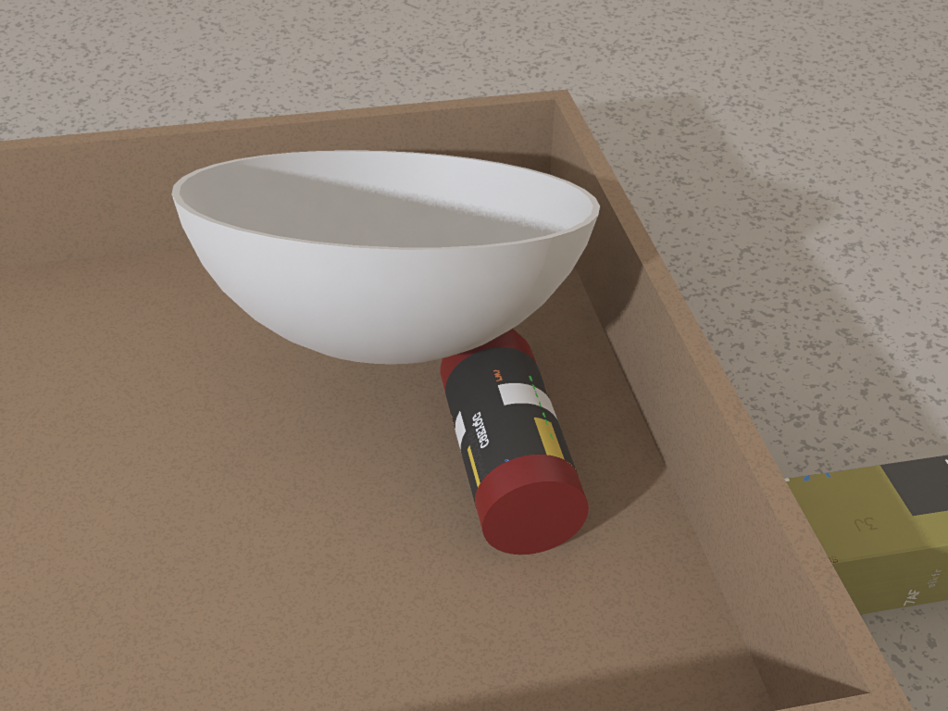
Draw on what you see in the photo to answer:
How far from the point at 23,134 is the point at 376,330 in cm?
42.4

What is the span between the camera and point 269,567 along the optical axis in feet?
1.51

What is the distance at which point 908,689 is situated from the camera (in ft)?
1.39

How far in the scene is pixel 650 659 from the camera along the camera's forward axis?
429 millimetres

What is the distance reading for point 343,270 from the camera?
402 mm

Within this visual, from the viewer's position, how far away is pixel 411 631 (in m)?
0.44

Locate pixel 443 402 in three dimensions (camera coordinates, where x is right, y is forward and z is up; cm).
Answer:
(-1.5, 53.7, -2.3)

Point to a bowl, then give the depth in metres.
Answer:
(380,281), 0.404 metres

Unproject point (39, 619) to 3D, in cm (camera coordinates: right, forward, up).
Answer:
(-17.3, 44.1, -10.5)

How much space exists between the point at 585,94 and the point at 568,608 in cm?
43.9

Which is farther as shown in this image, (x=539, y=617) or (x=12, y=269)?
(x=12, y=269)

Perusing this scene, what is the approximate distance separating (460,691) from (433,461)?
0.391 feet

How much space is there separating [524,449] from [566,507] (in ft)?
0.10

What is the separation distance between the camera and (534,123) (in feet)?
2.05

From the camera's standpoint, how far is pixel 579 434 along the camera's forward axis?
0.52m

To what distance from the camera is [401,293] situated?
0.41m

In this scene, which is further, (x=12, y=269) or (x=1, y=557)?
(x=12, y=269)

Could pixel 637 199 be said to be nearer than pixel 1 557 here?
No
